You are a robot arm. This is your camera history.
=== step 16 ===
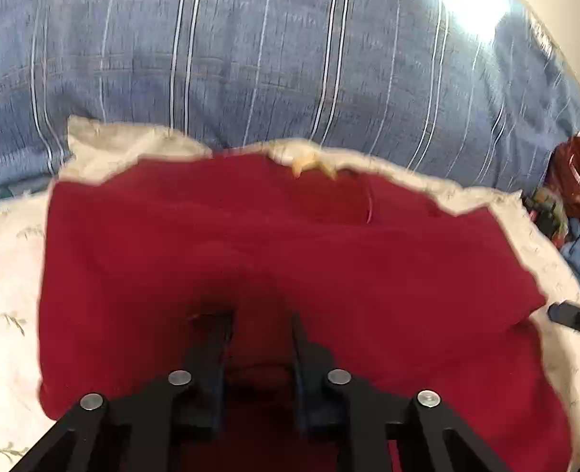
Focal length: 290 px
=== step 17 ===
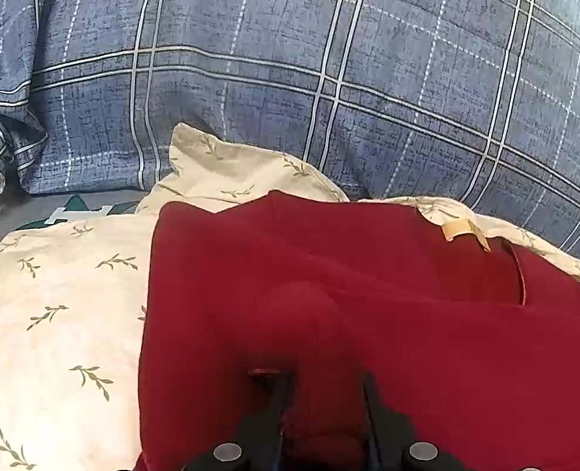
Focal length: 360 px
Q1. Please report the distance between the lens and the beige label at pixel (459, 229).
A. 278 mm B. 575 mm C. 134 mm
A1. A

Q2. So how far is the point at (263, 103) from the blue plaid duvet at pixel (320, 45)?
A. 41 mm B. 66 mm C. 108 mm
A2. B

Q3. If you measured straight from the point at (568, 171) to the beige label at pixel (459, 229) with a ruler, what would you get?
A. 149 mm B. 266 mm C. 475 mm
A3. A

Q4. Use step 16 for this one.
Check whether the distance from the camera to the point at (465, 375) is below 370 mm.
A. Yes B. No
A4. A

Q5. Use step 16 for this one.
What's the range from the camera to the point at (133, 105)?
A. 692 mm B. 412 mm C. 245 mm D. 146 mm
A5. C

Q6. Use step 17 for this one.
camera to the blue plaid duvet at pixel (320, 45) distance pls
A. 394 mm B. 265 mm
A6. B

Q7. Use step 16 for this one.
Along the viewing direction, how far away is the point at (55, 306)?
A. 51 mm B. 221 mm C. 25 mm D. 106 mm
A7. D

